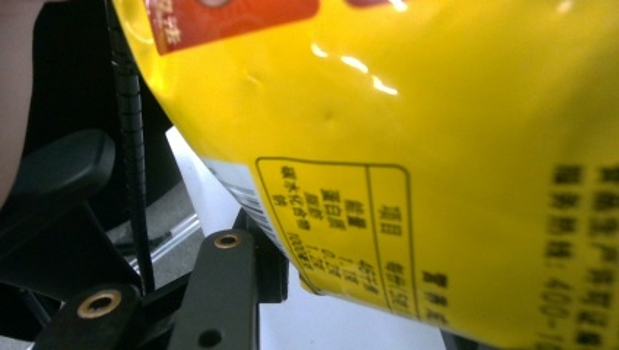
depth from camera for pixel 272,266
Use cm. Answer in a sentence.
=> From the lens, pixel 272,266 is about 9.0cm away.
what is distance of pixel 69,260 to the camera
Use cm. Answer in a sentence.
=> The range from the camera to pixel 69,260 is 24.5cm.
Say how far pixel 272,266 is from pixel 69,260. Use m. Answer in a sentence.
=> The distance of pixel 272,266 from pixel 69,260 is about 0.238m.
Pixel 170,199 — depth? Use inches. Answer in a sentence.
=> Pixel 170,199 has a depth from the camera of 56.4in.
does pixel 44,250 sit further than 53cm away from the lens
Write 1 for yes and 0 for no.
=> 0
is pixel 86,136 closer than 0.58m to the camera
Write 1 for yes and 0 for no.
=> 1
